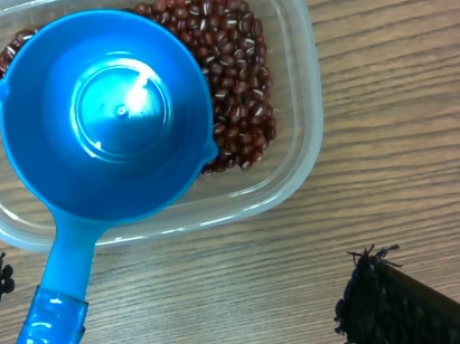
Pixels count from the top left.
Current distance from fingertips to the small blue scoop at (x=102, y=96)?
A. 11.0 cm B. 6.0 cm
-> A
